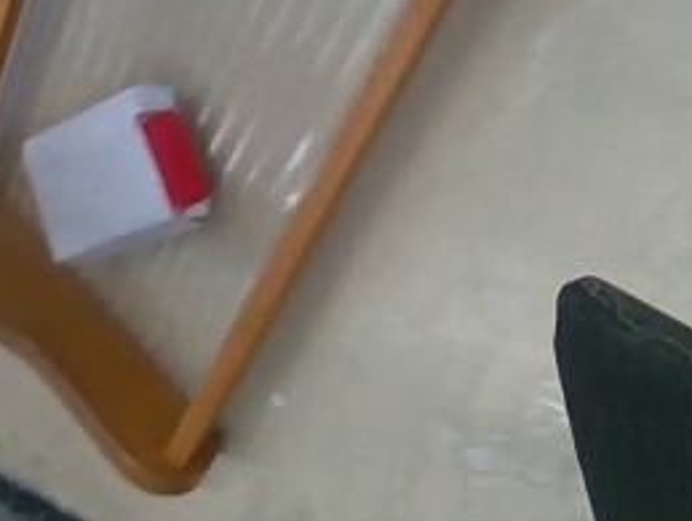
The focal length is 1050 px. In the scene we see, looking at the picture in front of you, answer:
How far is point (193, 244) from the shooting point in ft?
1.295

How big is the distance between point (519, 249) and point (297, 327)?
0.306 ft

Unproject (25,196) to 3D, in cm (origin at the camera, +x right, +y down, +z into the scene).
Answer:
(-13.9, -2.8, 44.5)

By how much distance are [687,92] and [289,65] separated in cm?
13.1

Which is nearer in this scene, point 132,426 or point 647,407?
point 647,407

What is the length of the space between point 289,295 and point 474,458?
8.3 centimetres

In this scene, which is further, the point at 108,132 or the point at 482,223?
the point at 108,132

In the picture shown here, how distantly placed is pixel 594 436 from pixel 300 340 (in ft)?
0.788

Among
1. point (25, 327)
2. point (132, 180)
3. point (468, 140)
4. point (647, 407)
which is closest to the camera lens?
point (647, 407)

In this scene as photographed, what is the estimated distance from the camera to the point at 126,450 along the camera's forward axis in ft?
1.275

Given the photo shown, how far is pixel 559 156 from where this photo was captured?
11.77 inches

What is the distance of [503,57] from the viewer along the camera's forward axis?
11.88 inches

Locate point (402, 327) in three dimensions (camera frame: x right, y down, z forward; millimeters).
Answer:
(17, 21, 345)

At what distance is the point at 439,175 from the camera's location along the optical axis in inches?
12.76

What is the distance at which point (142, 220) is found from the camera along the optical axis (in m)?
0.380

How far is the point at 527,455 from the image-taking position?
1.078ft

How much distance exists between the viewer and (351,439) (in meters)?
0.370

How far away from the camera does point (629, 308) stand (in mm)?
131

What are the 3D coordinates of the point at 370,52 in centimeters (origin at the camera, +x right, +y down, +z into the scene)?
(0.7, -6.6, 32.9)

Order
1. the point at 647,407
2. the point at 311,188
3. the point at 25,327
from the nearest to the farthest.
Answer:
the point at 647,407 → the point at 311,188 → the point at 25,327

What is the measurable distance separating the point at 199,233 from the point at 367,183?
0.083 meters

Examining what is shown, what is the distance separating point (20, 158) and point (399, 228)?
19.2cm

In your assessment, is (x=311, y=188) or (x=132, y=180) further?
(x=132, y=180)
